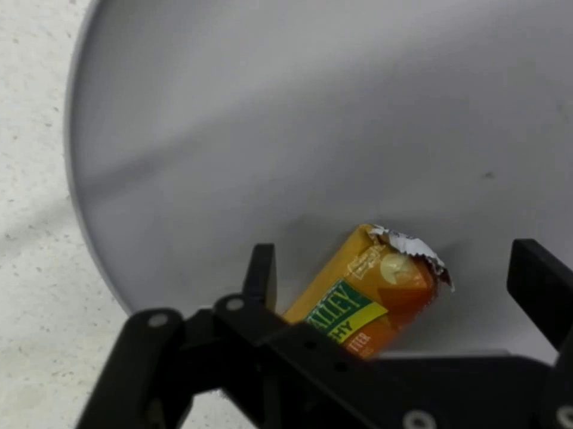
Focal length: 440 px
Of the yellow-wrapped bar at [354, 292] and point [265, 327], the one in front from the camera's view is point [265, 327].
Between point [43, 329] and point [62, 52], the one closer to the camera is point [62, 52].
Looking at point [113, 243] and point [473, 134], the camera sits closer to point [473, 134].
The depth gap between point [493, 82] and the farther point [479, 235] is 0.027 m.
The distance from the camera to the grey plate at [313, 137] comes out to 0.179 m.
